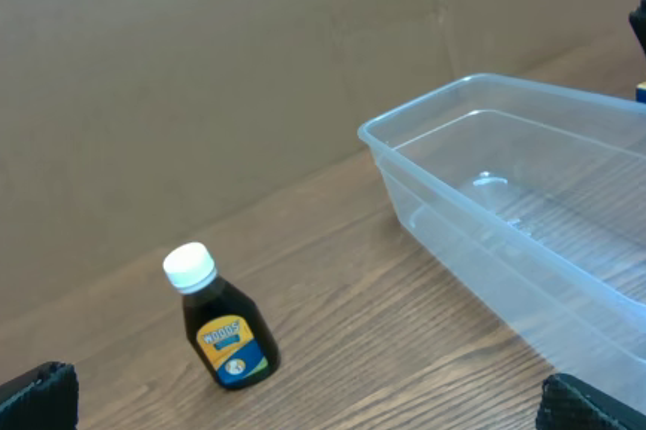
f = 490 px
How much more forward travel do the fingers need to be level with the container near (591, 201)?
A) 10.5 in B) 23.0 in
A)
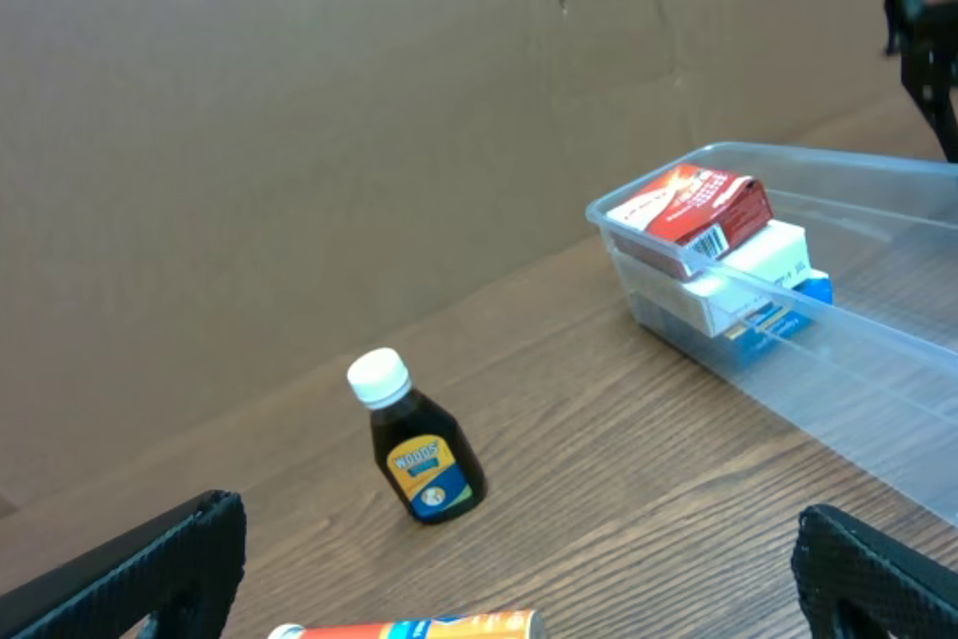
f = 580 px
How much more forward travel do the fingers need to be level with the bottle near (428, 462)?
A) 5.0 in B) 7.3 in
B)
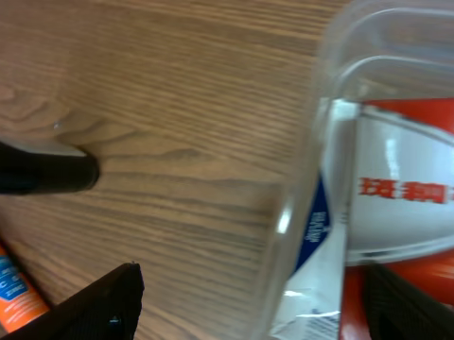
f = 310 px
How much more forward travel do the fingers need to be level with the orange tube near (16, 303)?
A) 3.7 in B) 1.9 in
A)
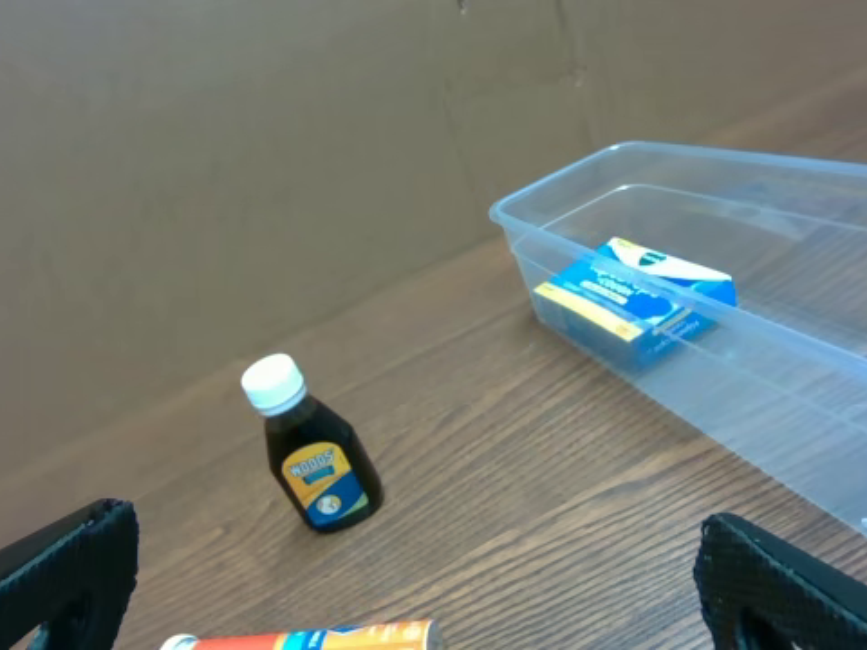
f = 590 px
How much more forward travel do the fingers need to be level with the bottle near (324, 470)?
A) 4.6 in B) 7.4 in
B)
